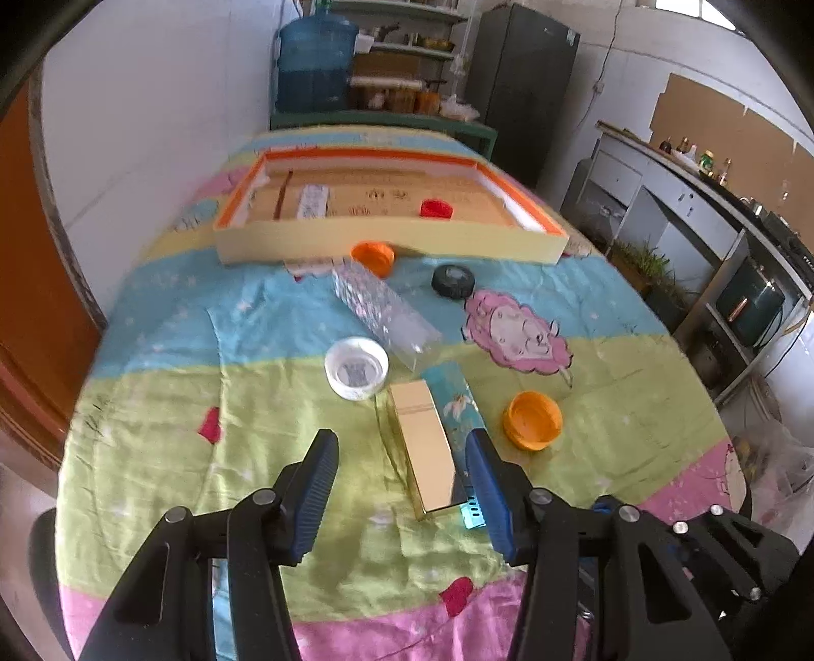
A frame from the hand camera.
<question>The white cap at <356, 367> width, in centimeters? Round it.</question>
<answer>To grasp the white cap at <356, 367>, the gripper must open about 3cm.</answer>
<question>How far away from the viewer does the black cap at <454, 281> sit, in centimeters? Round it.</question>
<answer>From the lens, the black cap at <454, 281> is about 20cm away.</answer>
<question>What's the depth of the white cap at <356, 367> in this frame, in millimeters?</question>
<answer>The white cap at <356, 367> is at a depth of 154mm.</answer>
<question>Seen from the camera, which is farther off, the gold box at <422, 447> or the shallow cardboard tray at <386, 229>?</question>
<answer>Out of the gold box at <422, 447> and the shallow cardboard tray at <386, 229>, the one further from the camera is the shallow cardboard tray.</answer>
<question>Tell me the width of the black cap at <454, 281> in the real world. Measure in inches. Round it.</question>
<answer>The black cap at <454, 281> is roughly 1in across.</answer>
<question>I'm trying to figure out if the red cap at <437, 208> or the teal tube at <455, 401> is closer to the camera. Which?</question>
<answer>From the camera's viewpoint, the closer of the red cap at <437, 208> and the teal tube at <455, 401> is the teal tube.</answer>
